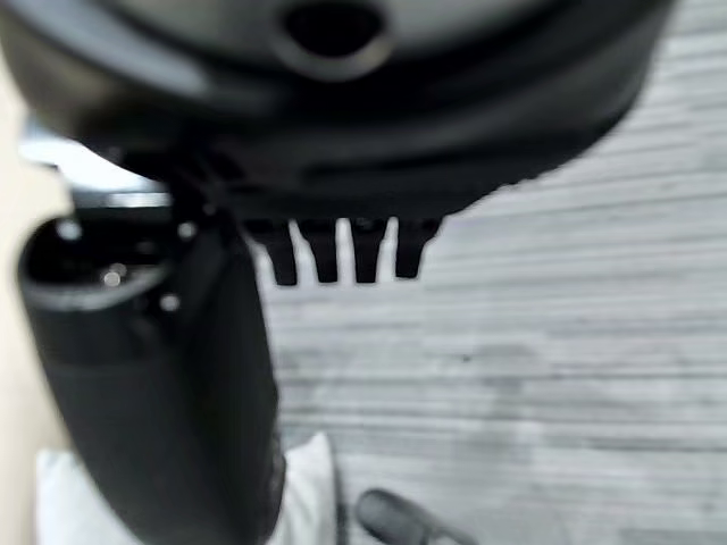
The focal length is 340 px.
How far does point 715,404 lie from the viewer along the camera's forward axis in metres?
0.472

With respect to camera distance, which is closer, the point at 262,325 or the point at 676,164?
the point at 262,325

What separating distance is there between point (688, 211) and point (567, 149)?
70.2cm

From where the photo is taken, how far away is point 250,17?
4.0 centimetres

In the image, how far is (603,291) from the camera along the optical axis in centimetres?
55.9

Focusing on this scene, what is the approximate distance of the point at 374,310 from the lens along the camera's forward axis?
2.182ft

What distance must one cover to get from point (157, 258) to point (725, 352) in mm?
707

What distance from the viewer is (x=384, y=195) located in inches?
2.75

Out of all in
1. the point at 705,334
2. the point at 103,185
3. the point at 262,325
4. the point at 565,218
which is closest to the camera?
the point at 103,185

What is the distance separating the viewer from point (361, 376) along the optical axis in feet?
2.073

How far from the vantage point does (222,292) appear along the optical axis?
72mm

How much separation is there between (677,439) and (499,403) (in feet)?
0.769

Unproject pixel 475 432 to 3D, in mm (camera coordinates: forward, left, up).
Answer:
(552, -181, -240)

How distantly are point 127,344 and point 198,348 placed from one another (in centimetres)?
1.2

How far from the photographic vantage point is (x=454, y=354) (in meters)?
0.597

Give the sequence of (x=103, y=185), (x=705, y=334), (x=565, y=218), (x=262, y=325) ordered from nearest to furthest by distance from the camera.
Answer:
1. (x=103, y=185)
2. (x=262, y=325)
3. (x=705, y=334)
4. (x=565, y=218)

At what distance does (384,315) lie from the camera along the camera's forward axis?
65.6 cm

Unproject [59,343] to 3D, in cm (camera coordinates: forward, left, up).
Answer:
(6.1, 5.3, -1.1)

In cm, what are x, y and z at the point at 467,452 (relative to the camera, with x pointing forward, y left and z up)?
(54.7, -16.7, -27.0)

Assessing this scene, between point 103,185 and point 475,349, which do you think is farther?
point 475,349

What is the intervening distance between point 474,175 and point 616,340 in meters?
0.609

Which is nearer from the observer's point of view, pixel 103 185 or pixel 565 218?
pixel 103 185

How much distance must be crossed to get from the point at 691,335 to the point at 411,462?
463 millimetres
